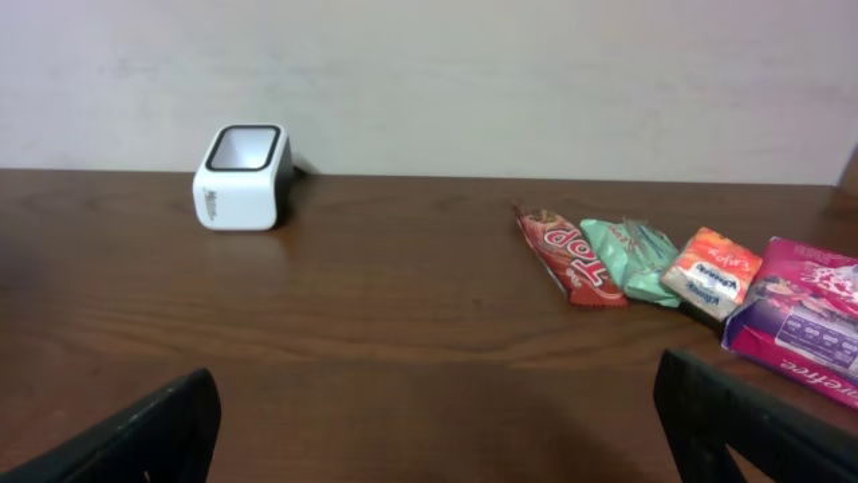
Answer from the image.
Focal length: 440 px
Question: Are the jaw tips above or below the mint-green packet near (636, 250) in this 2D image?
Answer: below

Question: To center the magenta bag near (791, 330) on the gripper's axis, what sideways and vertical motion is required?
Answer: right: 25.0 cm, down: 10.8 cm

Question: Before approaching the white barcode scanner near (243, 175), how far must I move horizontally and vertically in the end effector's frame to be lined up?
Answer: left: 19.5 cm, down: 5.7 cm

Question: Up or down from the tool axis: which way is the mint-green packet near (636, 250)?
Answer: down

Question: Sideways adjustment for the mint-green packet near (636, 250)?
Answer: right: 19.2 cm

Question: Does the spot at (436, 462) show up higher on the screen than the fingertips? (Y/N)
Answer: N

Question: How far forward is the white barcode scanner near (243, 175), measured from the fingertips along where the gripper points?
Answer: 37.3 cm

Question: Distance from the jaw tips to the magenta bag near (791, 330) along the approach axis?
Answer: 17.3 cm

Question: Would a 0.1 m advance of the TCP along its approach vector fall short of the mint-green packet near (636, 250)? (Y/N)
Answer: Y

